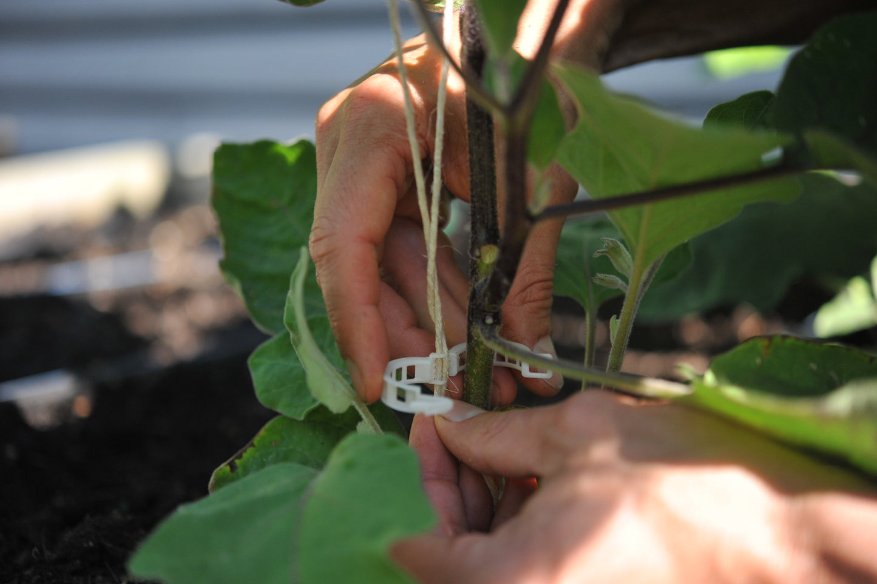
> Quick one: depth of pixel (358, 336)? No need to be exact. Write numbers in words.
thirty centimetres
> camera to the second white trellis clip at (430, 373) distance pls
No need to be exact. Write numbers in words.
thirty centimetres
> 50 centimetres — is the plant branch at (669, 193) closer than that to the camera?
yes
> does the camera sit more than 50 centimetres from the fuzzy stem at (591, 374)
no
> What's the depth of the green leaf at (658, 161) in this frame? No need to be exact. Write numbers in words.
twenty-three centimetres
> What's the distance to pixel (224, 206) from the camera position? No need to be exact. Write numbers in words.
thirty-eight centimetres
